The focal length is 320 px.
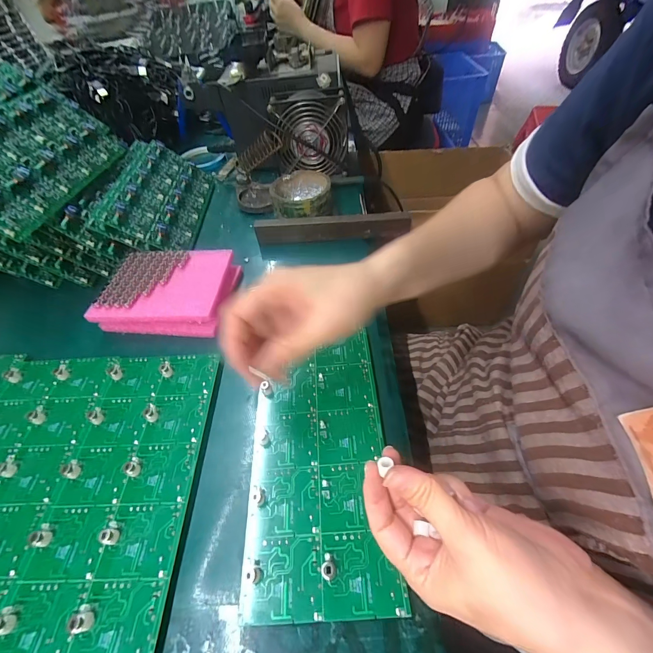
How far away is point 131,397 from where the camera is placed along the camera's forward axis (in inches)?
11.98

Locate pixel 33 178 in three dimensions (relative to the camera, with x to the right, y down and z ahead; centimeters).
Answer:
(-33.1, -16.7, 35.8)

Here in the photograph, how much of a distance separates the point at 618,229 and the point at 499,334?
0.747ft

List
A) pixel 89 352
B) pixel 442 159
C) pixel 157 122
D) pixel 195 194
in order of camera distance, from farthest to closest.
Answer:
pixel 442 159, pixel 157 122, pixel 195 194, pixel 89 352

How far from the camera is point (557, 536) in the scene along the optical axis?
0.577 feet

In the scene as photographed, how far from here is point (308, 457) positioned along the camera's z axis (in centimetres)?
26.0

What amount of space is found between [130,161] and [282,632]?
0.589m

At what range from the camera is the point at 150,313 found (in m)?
0.343

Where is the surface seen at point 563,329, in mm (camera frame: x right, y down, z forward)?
(147, 2, 197)

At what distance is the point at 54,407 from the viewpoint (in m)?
0.301

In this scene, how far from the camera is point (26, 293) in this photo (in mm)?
420

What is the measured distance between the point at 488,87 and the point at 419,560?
2.657 meters

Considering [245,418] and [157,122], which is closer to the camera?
[245,418]

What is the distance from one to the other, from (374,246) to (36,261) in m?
0.428

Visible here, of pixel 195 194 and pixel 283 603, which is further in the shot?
pixel 195 194

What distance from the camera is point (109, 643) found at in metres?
0.196

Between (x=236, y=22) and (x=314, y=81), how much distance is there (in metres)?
0.536

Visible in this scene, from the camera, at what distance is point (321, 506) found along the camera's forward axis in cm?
23.6

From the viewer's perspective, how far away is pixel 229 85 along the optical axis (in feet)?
1.542

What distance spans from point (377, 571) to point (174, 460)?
17.8cm

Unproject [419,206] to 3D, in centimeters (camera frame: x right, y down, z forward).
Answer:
(34.7, -44.7, 118.7)

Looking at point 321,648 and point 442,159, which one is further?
point 442,159

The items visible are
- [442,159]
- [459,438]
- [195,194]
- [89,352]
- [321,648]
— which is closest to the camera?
[321,648]
